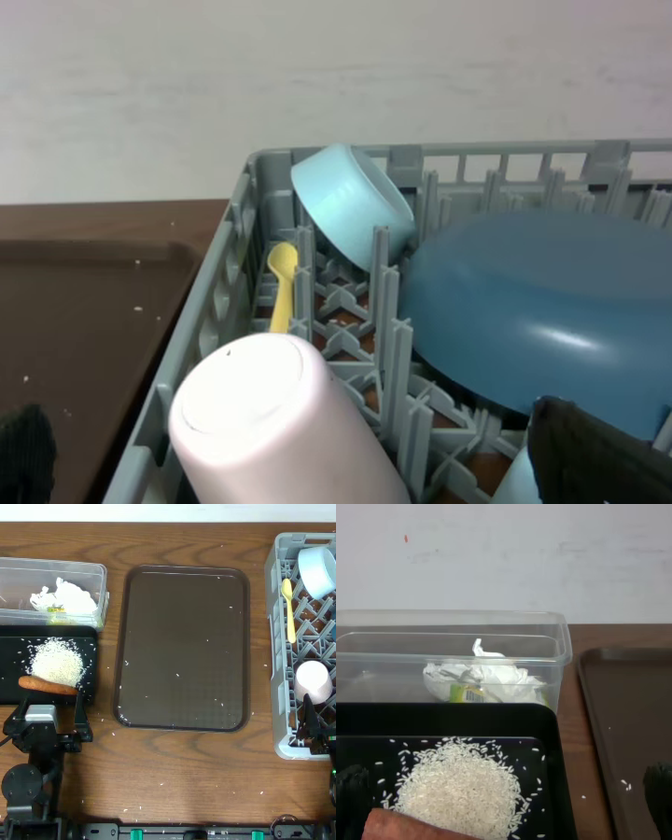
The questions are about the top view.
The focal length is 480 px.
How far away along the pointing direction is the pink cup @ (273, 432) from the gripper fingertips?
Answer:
1.4 inches forward.
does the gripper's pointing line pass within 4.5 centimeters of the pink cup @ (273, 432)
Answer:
Yes.
